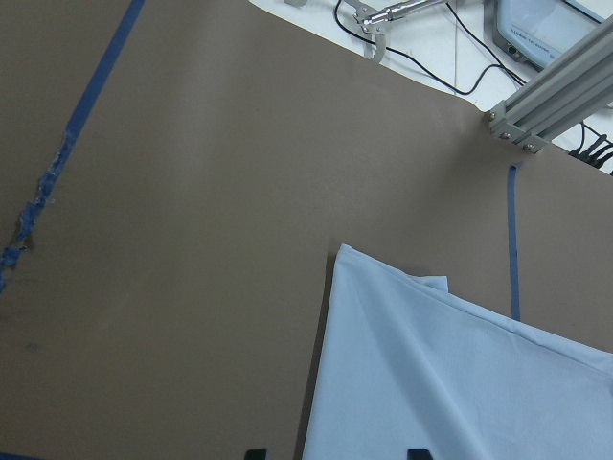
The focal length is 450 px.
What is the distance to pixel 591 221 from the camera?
502 mm

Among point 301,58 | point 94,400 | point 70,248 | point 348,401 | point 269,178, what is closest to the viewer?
point 94,400

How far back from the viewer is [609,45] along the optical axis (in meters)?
0.364

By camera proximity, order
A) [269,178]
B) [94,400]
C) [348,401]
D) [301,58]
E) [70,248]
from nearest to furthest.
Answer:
[94,400] < [70,248] < [348,401] < [269,178] < [301,58]

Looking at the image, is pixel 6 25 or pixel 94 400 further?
pixel 6 25

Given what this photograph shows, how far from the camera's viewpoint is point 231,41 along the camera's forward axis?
0.395 m

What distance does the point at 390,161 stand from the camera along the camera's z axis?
1.368 ft

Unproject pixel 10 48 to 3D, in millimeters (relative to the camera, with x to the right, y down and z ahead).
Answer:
(-212, -132, 316)

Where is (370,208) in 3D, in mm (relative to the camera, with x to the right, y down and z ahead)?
(55, -21, 388)

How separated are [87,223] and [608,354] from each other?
481mm

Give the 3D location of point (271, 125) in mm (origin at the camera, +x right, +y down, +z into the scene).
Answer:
(-30, -92, 380)

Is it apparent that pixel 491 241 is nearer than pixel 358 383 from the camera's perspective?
No

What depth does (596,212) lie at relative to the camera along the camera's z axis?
512 millimetres

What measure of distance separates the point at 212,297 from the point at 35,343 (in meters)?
0.107

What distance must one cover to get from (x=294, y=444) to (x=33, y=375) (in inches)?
6.47

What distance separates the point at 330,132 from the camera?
40.2 centimetres

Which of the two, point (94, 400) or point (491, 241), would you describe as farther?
point (491, 241)

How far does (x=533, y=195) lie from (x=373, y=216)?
21.0 centimetres

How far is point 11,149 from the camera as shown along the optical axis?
0.957 feet

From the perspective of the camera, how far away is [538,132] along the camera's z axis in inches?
18.43

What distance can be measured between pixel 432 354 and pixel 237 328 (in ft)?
0.529

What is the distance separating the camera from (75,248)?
285 mm

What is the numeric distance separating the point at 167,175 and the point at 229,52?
13.7cm
